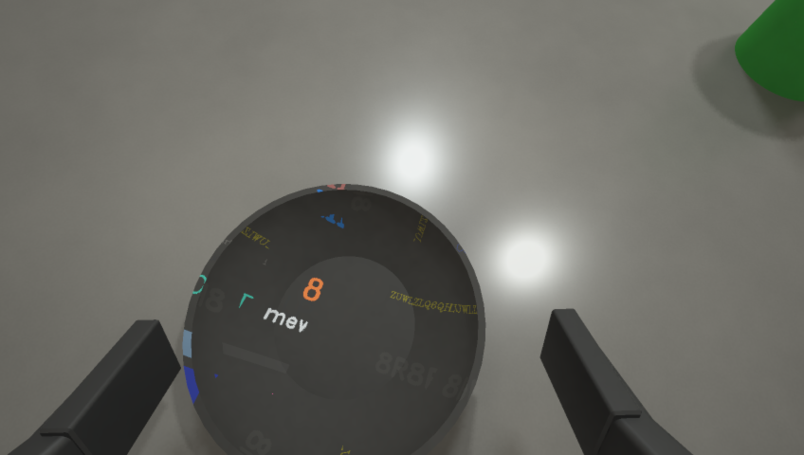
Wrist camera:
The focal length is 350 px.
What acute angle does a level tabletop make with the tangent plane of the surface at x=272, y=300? ~40°
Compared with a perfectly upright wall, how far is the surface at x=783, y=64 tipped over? ~3°
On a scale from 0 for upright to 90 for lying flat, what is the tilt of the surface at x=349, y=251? ~52°
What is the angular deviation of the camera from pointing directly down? ~23°
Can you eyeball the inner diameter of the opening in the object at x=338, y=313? ~8.5 cm
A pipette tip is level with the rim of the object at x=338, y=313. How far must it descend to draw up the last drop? ~2.1 cm
